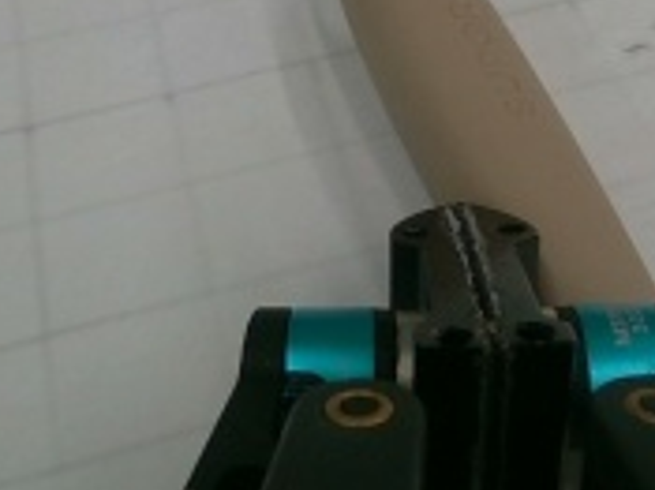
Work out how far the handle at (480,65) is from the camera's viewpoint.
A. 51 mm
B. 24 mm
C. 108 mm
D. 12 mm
C.
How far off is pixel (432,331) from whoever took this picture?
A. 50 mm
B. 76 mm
B.
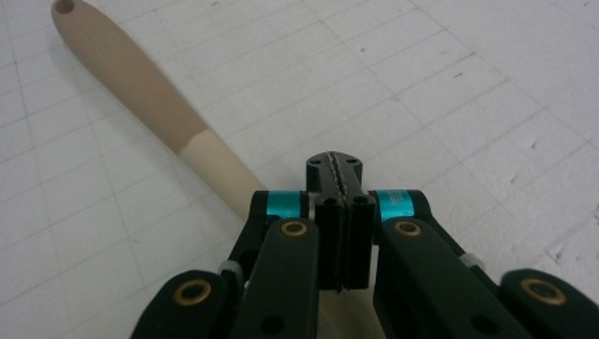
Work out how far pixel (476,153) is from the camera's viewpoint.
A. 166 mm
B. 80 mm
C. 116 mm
C.
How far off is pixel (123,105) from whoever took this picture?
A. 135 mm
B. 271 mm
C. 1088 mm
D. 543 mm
A.
